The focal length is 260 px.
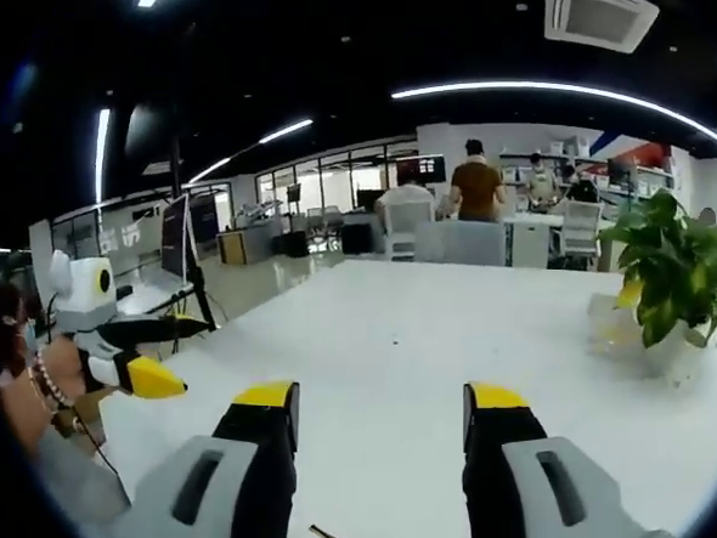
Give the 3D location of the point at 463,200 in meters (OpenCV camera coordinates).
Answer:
(0.919, -0.607, 2.080)

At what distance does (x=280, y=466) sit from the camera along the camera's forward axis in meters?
0.065

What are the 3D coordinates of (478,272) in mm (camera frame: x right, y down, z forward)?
(442, 12, 880)

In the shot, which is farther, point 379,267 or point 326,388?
point 379,267

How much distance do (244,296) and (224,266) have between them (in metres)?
2.086

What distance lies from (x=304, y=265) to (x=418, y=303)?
3814 millimetres

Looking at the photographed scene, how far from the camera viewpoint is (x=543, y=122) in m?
3.545

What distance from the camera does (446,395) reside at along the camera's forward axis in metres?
0.354

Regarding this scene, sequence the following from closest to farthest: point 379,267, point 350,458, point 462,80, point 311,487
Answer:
point 311,487
point 350,458
point 379,267
point 462,80

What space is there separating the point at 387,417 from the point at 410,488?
0.128 metres

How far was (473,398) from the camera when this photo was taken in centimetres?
8.6

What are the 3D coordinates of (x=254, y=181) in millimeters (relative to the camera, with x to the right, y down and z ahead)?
(-2576, -2148, 5720)

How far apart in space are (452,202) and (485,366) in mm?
2004

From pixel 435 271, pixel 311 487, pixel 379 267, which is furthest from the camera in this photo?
pixel 379 267

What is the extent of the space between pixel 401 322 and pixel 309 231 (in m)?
4.908

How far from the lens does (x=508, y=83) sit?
8.304ft

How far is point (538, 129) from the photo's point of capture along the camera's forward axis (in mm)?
3646

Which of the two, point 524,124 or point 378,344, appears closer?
point 378,344

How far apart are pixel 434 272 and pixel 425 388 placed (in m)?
0.617

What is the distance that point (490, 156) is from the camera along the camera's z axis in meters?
4.357

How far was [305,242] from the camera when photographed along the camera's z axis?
4968 mm

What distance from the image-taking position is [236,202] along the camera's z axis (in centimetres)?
552.2
